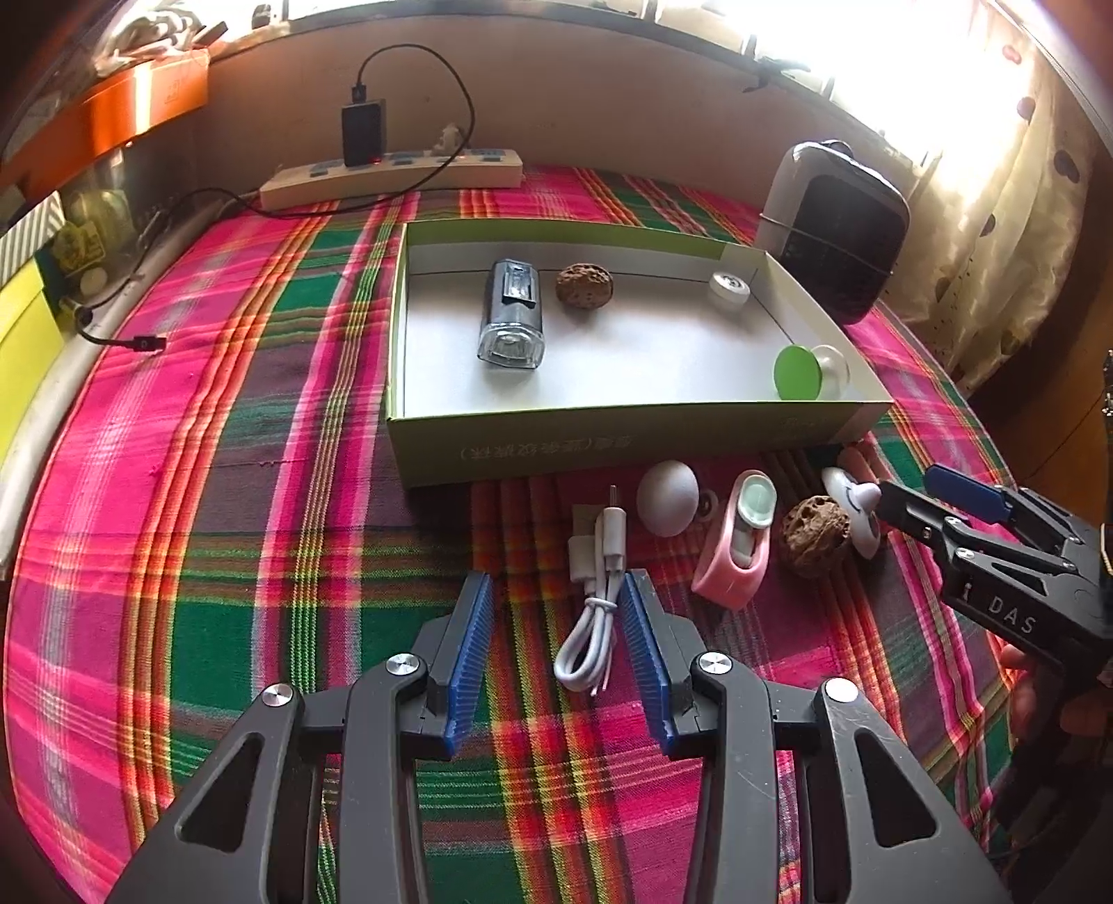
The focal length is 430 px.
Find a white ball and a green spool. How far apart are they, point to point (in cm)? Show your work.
White ball: pixel (666, 497), depth ≈ 13.3 cm
Green spool: pixel (801, 372), depth ≈ 19.1 cm
Offset in the image plane ≈ 10.8 cm
Depth offset = 19.1 - 13.3 = 5.8 cm
Distance = √(offset in the image plane² + depth offset²) = √(10.8² + 5.8²) = 12.3 cm
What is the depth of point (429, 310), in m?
0.199
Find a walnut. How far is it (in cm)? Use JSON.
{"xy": [585, 285], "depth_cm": 20.1}
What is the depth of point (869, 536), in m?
0.142
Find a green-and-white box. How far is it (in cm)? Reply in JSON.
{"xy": [627, 445], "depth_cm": 15.0}
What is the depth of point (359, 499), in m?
0.139
